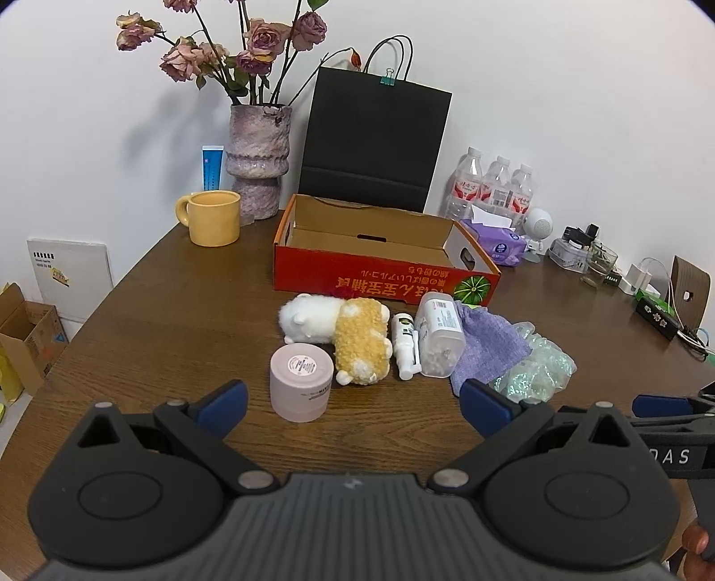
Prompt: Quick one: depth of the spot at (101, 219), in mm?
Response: About 737mm.

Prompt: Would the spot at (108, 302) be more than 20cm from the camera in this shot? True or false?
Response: true

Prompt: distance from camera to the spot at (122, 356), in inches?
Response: Around 11.9in.

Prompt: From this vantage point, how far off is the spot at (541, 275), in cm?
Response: I'd say 69.7cm.

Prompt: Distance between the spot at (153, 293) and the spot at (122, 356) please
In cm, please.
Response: My estimate is 12.6cm.

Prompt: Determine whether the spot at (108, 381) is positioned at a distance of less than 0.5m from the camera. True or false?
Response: true

